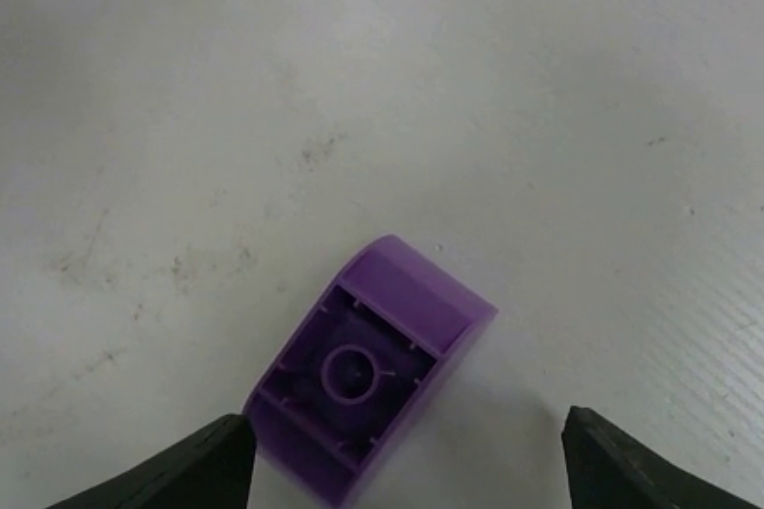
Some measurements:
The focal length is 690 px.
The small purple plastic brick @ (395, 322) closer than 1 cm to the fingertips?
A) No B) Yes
A)
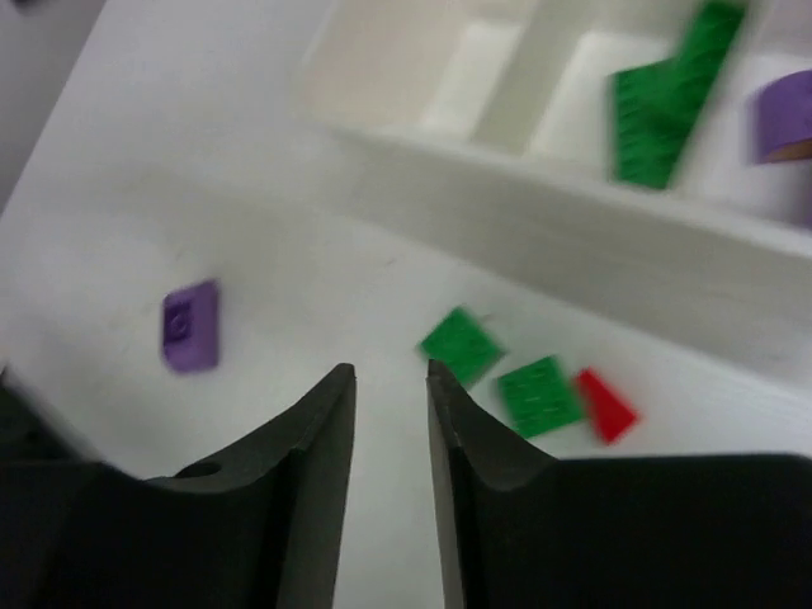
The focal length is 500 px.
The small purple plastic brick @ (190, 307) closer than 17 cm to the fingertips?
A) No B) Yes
A)
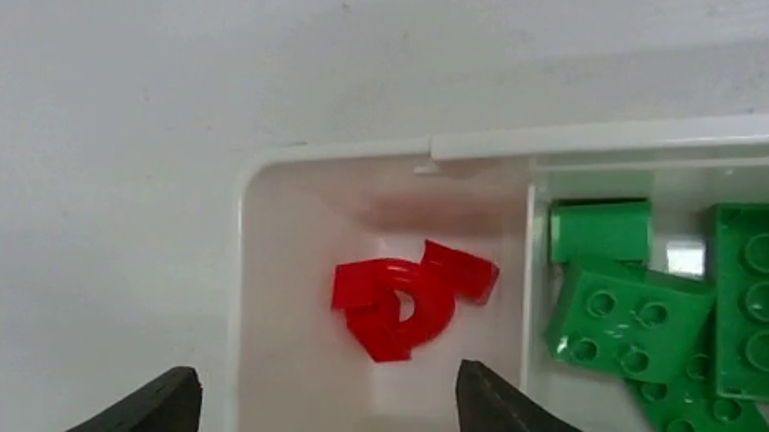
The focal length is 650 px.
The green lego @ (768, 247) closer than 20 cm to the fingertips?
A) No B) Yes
B)
